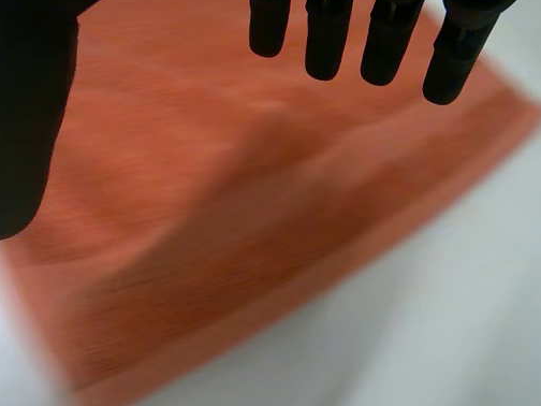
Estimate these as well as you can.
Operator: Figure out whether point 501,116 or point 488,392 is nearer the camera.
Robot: point 488,392
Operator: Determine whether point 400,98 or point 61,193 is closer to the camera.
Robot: point 61,193
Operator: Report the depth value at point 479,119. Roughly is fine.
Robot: about 13 inches
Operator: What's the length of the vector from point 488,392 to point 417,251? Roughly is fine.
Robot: about 4 inches
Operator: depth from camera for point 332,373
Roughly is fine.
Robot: about 10 inches
